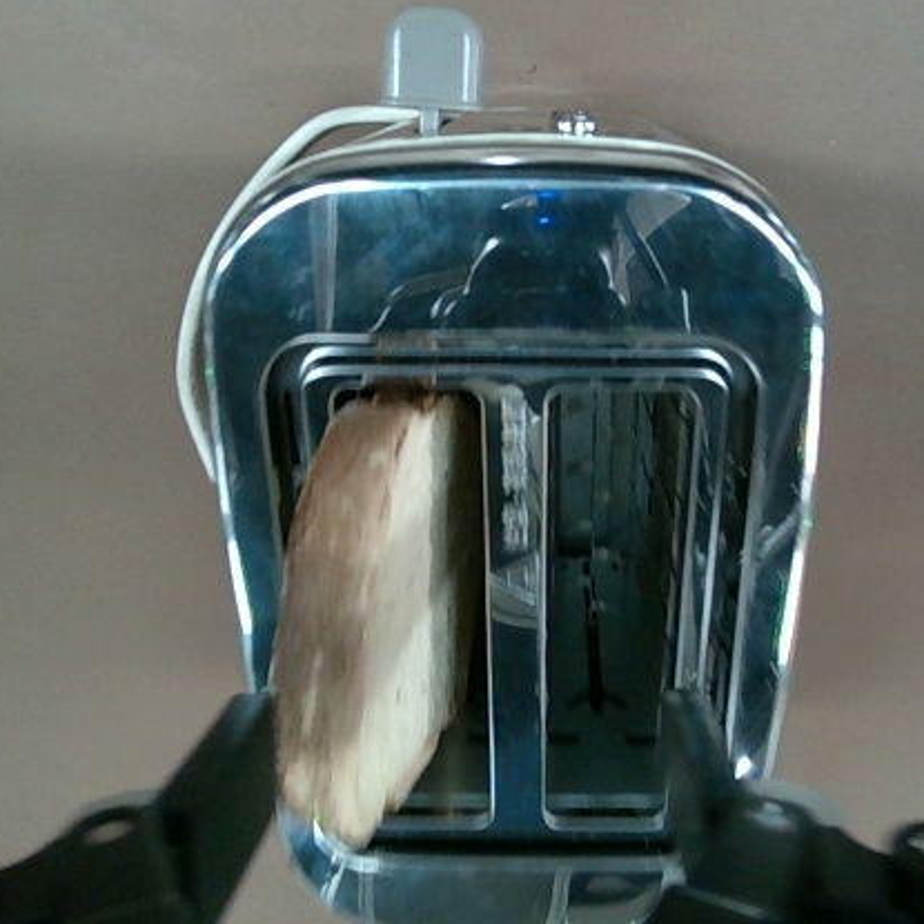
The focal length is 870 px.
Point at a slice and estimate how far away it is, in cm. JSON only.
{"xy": [381, 577], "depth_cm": 17.8}
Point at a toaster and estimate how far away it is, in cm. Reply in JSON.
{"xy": [566, 268], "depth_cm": 19.3}
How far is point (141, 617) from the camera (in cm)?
44.8
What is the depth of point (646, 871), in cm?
26.2
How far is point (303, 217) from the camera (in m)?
0.192
